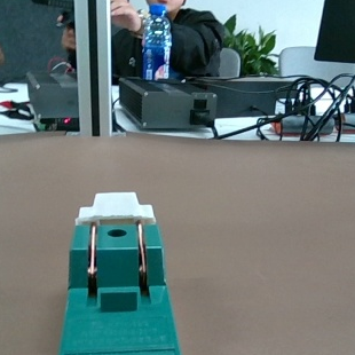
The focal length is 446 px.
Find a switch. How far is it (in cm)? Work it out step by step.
Location: (119, 351)
Edges: (62, 336), (176, 336)
Size in the image = 176 - 62 = 114 px
Actual size: about 4.0 cm
Depth = focal length * actual size / size in the image = 446 * 4.0 / 114 = 15.6 cm
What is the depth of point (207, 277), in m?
0.261
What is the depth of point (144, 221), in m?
0.213
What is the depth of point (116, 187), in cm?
40.0
